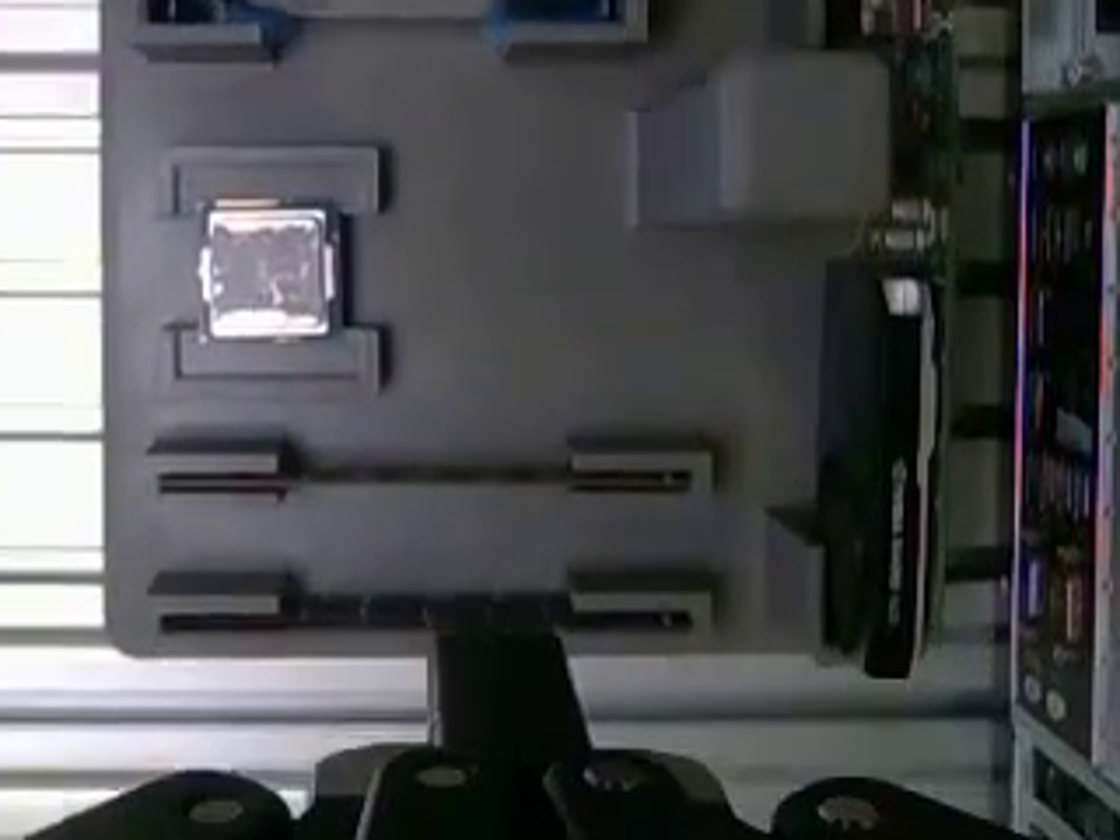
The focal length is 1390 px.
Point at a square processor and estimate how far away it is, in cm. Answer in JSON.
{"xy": [271, 257], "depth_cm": 35.6}
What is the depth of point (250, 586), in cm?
35.6
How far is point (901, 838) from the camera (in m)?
0.103
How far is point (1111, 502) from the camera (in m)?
0.319
